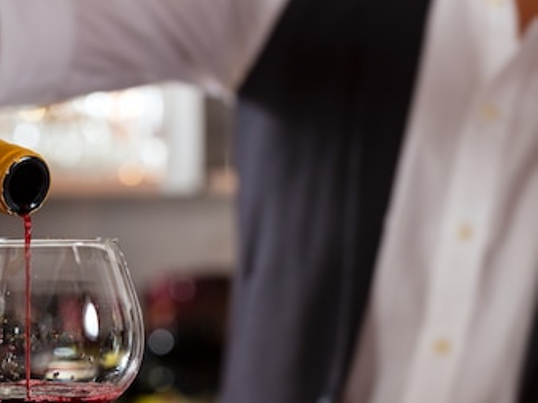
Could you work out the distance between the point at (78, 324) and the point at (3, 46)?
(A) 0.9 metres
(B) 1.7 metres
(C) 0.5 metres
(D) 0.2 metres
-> (C)
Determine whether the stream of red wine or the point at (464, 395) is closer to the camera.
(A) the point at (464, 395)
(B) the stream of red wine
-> (B)
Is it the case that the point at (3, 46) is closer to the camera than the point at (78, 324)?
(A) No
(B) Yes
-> (A)
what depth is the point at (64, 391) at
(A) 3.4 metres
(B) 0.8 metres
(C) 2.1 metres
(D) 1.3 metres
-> (D)
